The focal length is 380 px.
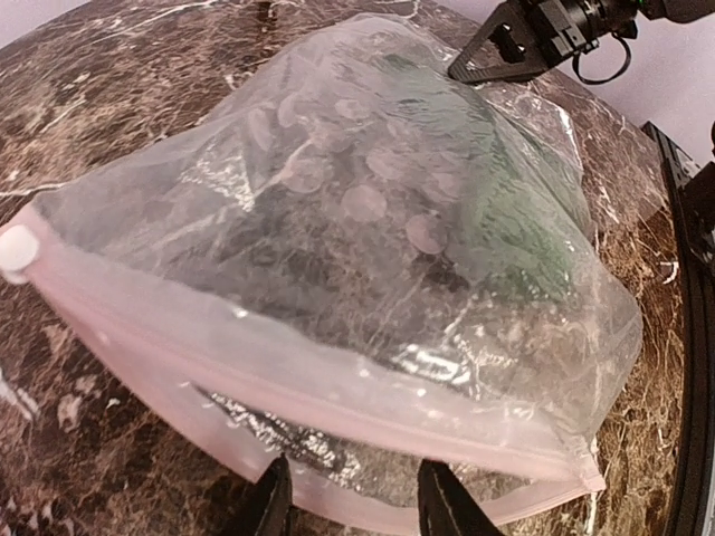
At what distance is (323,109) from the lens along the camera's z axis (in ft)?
0.833

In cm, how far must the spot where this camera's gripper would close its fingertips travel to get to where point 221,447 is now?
7.5

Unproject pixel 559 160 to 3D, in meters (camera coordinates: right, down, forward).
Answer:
(0.187, -0.097, 0.295)

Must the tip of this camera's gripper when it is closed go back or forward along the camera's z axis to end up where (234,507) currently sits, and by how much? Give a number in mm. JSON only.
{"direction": "forward", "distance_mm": 35}

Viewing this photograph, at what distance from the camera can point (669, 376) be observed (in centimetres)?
20.7

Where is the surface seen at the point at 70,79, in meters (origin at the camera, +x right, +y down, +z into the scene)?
(-0.225, -0.154, 0.228)

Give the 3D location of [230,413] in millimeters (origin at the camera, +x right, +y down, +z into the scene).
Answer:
(-49, 61, 148)

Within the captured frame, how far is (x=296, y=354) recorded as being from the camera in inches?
6.61

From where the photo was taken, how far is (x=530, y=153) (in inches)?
11.01

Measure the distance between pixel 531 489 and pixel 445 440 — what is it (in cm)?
5.5

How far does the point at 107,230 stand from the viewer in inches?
7.21

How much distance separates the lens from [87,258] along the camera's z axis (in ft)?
0.566

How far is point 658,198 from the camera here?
33.0 centimetres

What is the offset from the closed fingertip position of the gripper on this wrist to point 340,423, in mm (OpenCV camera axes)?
(-6, 11, 61)

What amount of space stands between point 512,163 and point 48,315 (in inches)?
12.25

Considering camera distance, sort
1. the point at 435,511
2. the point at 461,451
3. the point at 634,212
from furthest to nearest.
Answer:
1. the point at 634,212
2. the point at 461,451
3. the point at 435,511

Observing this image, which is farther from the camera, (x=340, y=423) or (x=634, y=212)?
(x=634, y=212)

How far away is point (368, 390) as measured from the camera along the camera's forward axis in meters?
0.165

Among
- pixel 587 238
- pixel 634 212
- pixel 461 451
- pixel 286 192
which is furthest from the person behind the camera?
pixel 634 212

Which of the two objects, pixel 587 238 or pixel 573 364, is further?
pixel 587 238

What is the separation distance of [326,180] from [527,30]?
21.0cm

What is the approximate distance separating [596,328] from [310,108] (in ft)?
0.809

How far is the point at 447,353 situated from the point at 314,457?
8.3 cm

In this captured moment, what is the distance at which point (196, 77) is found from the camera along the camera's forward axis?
251 millimetres

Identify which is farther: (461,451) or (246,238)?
(246,238)

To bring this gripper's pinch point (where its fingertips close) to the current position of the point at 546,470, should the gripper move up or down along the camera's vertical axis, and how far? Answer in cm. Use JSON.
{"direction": "down", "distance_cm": 4.3}

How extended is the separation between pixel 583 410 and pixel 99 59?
0.441 m
